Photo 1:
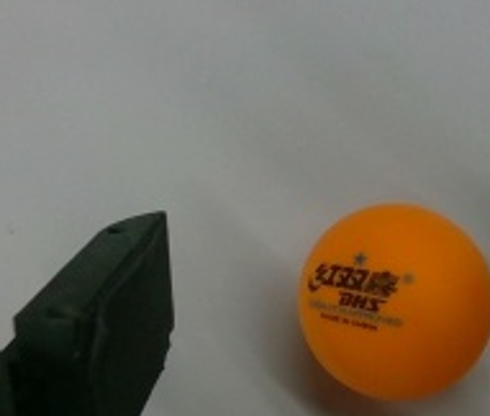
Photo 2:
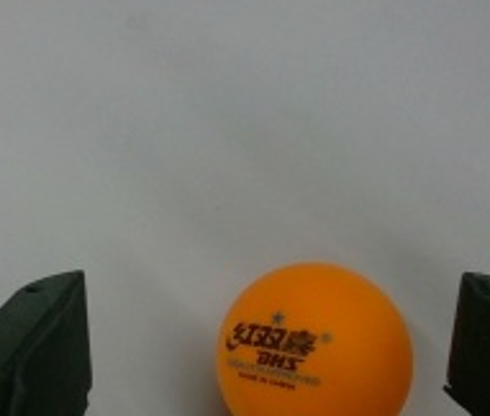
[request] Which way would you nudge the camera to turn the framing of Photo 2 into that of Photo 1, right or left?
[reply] left
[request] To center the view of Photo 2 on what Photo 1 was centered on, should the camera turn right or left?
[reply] left
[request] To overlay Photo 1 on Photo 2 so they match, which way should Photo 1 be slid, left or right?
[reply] left
